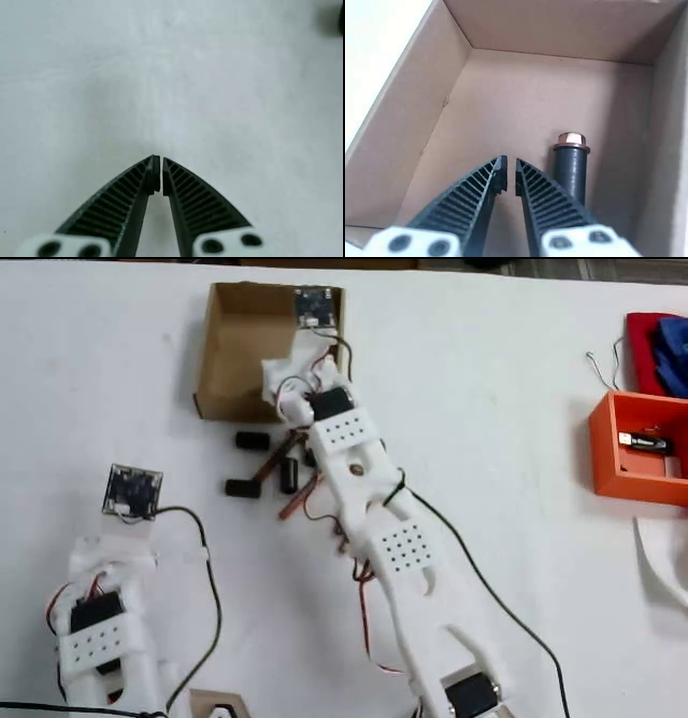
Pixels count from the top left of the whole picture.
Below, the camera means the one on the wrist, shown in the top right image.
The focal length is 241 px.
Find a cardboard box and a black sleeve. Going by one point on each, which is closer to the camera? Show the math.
Cardboard box: at (399, 118), depth ≈ 16.3 cm
Black sleeve: at (573, 182), depth ≈ 14.2 cm
Depths: 14.2 < 16.3
Closer to the camera: black sleeve
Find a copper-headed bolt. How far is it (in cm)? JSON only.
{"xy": [571, 140], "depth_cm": 15.4}
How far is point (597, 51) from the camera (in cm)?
18.9
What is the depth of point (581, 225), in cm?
8.4
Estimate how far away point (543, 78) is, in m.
0.199
